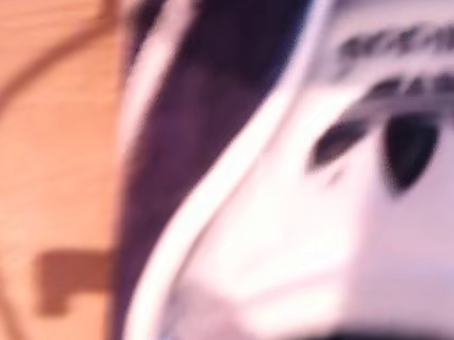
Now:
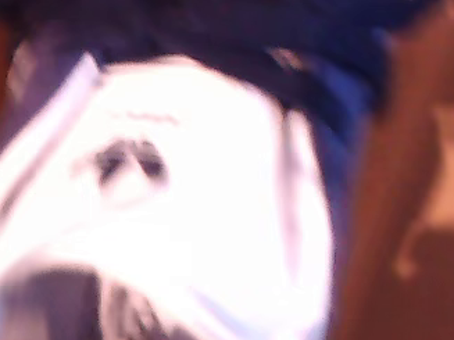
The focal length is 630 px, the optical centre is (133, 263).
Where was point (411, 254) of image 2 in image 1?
out of view
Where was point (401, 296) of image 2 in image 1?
out of view
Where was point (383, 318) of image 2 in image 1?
out of view
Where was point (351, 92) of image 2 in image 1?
out of view
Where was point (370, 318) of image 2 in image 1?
out of view
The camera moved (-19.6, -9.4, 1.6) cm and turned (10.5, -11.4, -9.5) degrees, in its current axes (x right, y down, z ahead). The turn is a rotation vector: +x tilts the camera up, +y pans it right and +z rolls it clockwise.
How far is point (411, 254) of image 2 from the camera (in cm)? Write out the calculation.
In image 1: out of view, so can't triangulate
Depth by eye ≈ 19.5 cm
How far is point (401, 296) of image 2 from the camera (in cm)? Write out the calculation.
In image 1: out of view, so can't triangulate
Depth by eye ≈ 19.6 cm
